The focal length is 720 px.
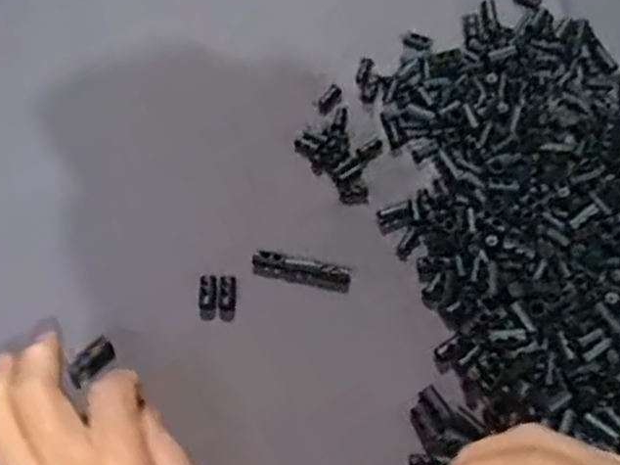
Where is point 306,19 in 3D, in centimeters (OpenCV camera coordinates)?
(-0.3, -14.6, 50.4)

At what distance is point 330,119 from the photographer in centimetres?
44.6

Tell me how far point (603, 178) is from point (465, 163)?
0.077 m

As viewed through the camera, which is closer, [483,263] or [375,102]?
[483,263]

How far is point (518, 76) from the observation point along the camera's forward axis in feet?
1.486

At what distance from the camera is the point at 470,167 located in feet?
1.394

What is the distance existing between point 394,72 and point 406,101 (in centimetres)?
2.6

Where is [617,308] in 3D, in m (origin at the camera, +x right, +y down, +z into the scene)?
(0.162, 0.041, 0.380)

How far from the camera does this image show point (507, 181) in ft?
1.360

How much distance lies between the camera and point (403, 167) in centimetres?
43.5

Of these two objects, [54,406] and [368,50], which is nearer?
[54,406]

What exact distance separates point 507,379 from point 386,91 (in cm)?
19.3

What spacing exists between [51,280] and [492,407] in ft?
0.896

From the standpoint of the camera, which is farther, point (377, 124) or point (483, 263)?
point (377, 124)

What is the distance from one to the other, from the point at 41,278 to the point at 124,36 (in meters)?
0.175

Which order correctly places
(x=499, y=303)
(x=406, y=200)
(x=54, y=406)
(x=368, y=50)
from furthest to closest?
(x=368, y=50) → (x=406, y=200) → (x=499, y=303) → (x=54, y=406)

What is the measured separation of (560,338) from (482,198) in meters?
0.090

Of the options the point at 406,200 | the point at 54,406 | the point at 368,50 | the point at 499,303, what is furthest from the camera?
the point at 368,50

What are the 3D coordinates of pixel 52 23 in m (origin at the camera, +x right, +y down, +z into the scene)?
(-0.174, -0.141, 0.494)

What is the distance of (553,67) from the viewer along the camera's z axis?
0.464 m

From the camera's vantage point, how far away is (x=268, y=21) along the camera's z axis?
507 mm

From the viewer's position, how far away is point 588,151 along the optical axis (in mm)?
428

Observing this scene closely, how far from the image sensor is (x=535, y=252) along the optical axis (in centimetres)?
39.2
